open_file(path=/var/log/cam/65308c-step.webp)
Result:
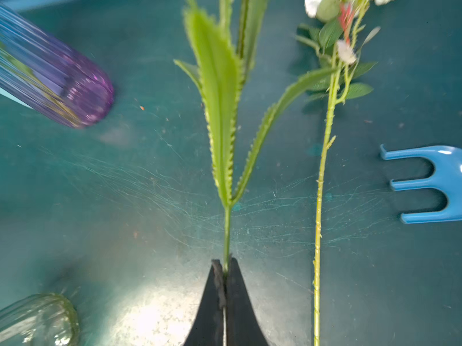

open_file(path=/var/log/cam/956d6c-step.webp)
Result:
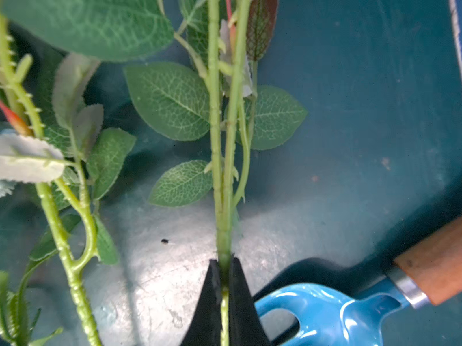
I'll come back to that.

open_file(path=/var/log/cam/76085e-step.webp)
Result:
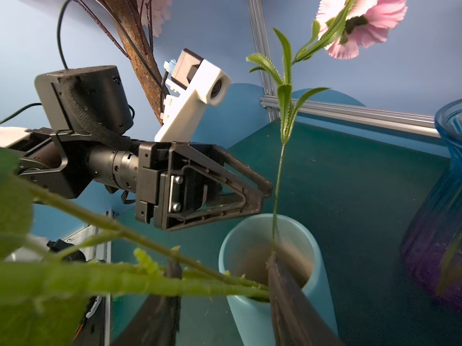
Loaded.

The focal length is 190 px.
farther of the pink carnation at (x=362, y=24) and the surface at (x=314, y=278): The pink carnation at (x=362, y=24).
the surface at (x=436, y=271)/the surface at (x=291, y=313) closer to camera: The surface at (x=291, y=313).
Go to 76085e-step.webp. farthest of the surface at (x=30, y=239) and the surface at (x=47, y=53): The surface at (x=47, y=53).
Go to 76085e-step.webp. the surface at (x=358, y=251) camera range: 35.4 cm.
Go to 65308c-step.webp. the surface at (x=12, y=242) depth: 28.4 cm.
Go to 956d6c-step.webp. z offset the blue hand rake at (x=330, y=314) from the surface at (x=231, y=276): 3.5 cm.
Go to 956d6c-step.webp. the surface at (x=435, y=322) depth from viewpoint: 13.3 cm.
